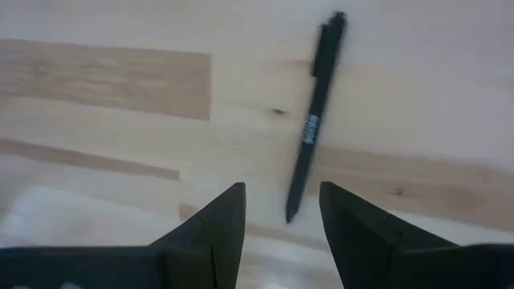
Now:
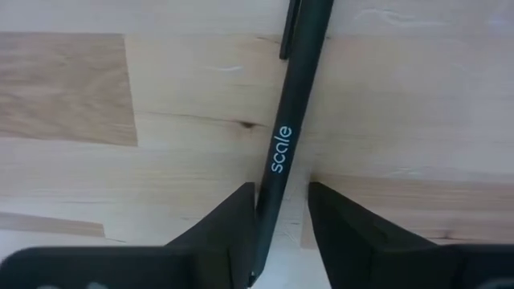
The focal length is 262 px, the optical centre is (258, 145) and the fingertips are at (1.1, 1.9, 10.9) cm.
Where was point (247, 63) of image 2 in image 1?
[287, 77]
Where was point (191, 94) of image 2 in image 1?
[249, 92]
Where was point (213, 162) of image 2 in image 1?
[256, 134]
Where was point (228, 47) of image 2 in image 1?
[277, 67]
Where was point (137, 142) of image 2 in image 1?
[210, 119]
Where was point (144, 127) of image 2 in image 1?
[216, 110]
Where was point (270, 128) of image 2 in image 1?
[298, 115]
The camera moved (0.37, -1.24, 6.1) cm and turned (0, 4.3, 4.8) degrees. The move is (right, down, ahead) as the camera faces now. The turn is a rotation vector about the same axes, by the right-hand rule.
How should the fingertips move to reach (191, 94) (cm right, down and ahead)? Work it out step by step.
In image 1: (249, 92)
Lens distortion: small
Corrected for the turn = (249, 92) rotated by (0, -4.3, -4.8) degrees = (225, 93)
Disparity in x = 225 - 191 = 34 px
Pixels from centre = 225 - 258 = -33 px
Depth = (focal length * move right - pixels from centre * move ahead) / disparity = (262 * 0.37 - (-33) * 6.1) / 34 = (96.94 - (-201.3)) / 34 = 298.24 / 34 = 8.8 cm
Right of the camera = (x - centre x) * depth / focal length = (191 - 258) * 8.8 / 262 = -2.3 cm
Down from the camera = (y - centre y) * depth / focal length = (94 - 145) * 8.8 / 262 = -1.7 cm
From the fingertips = (right, down, depth) - fingertips = (-2.3, -1.7, 8.8) - (1.1, 1.9, 10.9) = (-3.4, -3.6, -2.1) cm
Between the fingers? no
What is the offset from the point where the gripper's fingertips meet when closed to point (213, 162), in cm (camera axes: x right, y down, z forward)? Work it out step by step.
In image 1: (256, 134)
Lens distortion: small
Corrected for the turn = (256, 134) rotated by (0, -4.3, -4.8) degrees = (235, 135)
Disparity in y = 135 - 162 = -27 px
Pixels from centre = 135 - 145 = -10 px
Depth = (focal length * move down - pixels from centre * move ahead) / disparity = (262 * (-1.24) - (-10) * 6.1) / (-27) = (-324.88 - (-61)) / (-27) = -263.88 / (-27) = 9.8 cm
Right of the camera = (x - centre x) * depth / focal length = (213 - 258) * 9.8 / 262 = -1.7 cm
Down from the camera = (y - centre y) * depth / focal length = (162 - 145) * 9.8 / 262 = 0.6 cm
From the fingertips = (right, down, depth) - fingertips = (-1.7, 0.6, 9.8) - (1.1, 1.9, 10.9) = (-2.8, -1.3, -1.1) cm
Between the fingers? maybe
